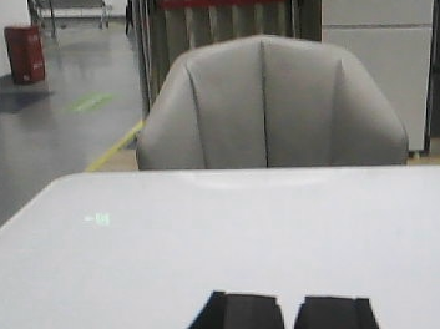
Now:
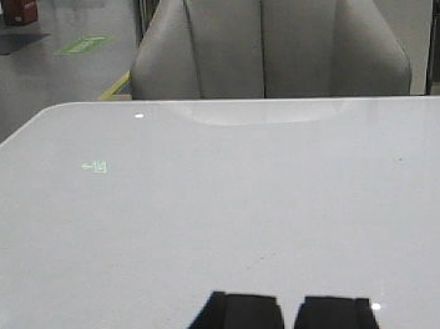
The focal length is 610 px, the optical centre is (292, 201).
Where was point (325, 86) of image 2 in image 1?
[326, 153]
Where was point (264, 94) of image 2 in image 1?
[266, 162]
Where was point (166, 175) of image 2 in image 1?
[173, 249]
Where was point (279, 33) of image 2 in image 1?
[281, 103]
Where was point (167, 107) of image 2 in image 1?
[174, 178]
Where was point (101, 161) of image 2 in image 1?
[111, 235]
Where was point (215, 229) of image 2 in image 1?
hidden
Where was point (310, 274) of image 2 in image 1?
out of view
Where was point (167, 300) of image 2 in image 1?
out of view
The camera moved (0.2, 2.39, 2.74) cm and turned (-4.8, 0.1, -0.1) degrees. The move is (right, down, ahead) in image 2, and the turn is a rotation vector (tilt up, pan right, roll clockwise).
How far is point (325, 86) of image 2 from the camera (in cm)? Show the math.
Same point in image 1: (326, 153)
Lens distortion: small
Without the rotation = (326, 153) rotated by (4.8, -0.1, 0.1) degrees = (325, 101)
Shift in y = 101 - 86 = 15 px
Pixels from centre = 101 - 201 = -100 px
Depth = (focal length · move down - pixels from centre · move ahead) / shift = (610 · 2.39 - (-100) · 2.74) / 15 = (1457.9 - (-274)) / 15 = 1731.9 / 15 = 115.5 cm
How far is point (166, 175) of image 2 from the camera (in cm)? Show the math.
Same point in image 1: (173, 249)
Lens distortion: small
Without the rotation = (173, 249) rotated by (4.8, -0.1, 0.1) degrees = (172, 198)
Shift in y = 198 - 175 = 23 px
Pixels from centre = 198 - 201 = -3 px
Depth = (focal length · move down - pixels from centre · move ahead) / shift = (610 · 2.39 - (-3) · 2.74) / 23 = (1457.9 - (-8.22)) / 23 = 1466.12 / 23 = 63.7 cm
